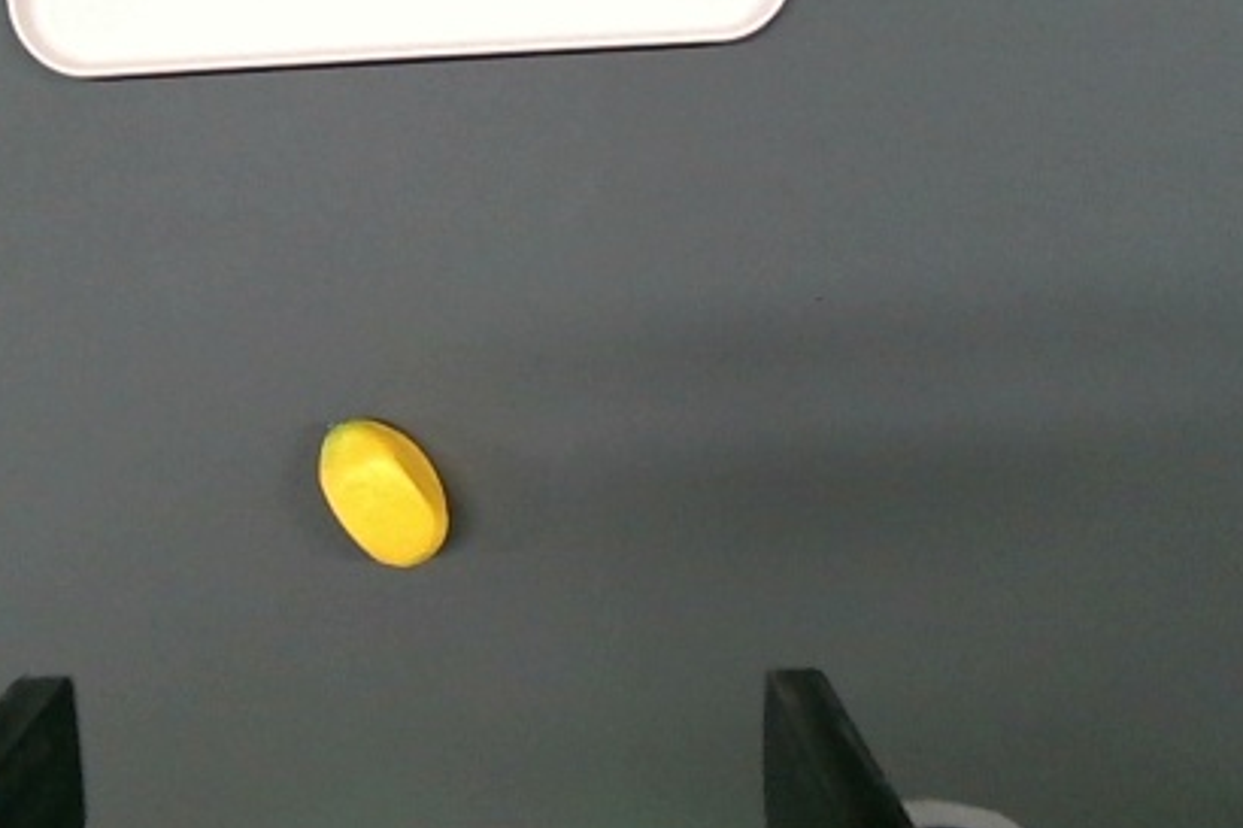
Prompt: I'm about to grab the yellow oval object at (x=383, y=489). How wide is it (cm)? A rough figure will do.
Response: About 5 cm.

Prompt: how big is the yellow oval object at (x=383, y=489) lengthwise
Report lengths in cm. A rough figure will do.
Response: About 8 cm.

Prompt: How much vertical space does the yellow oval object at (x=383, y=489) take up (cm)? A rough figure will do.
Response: About 3 cm.

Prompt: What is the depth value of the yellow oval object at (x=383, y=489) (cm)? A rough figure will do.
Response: About 59 cm.

